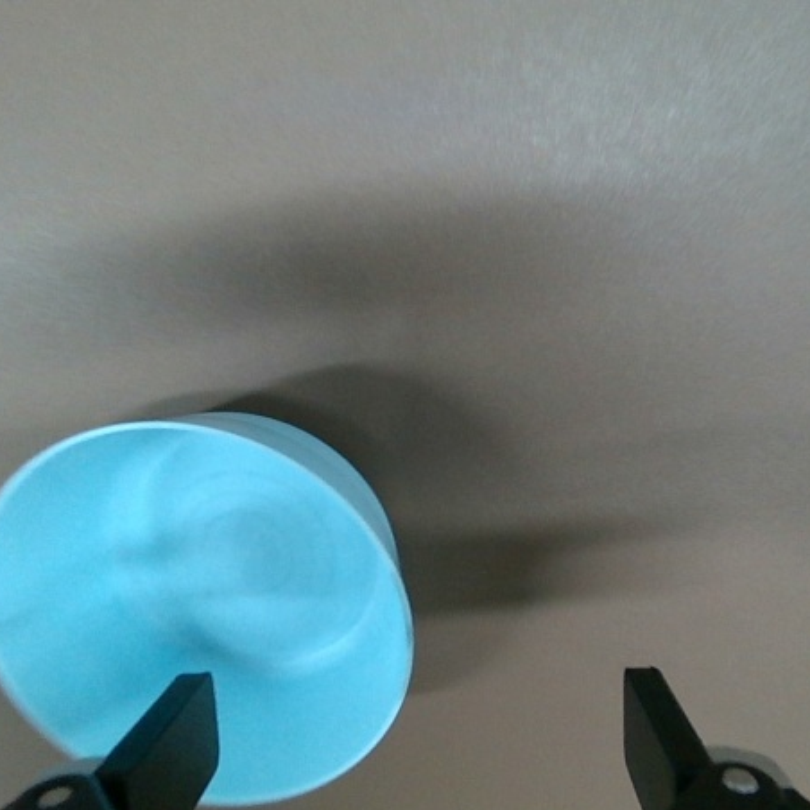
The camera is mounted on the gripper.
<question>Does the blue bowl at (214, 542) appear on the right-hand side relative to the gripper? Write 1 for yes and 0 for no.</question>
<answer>0</answer>
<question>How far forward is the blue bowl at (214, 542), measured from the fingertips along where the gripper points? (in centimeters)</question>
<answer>6.5 centimeters</answer>
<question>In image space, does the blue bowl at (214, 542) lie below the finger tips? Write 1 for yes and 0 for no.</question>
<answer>0</answer>
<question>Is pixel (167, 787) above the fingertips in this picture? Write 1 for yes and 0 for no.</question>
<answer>0</answer>
